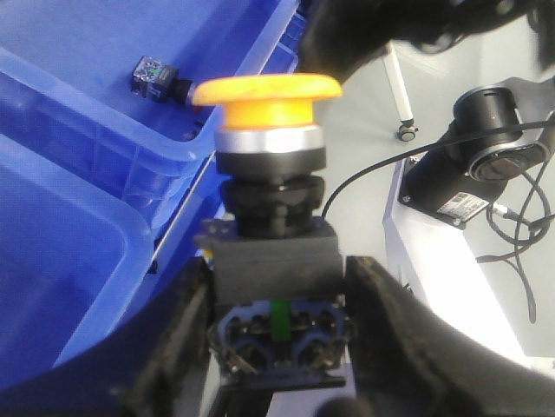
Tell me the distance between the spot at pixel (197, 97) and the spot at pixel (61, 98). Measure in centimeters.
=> 19.2cm
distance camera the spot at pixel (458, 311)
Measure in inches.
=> 18.1in
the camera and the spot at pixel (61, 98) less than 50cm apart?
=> yep
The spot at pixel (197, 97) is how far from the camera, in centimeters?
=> 10.5cm
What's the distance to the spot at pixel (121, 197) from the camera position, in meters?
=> 0.346m
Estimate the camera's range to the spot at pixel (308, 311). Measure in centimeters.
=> 11.3cm
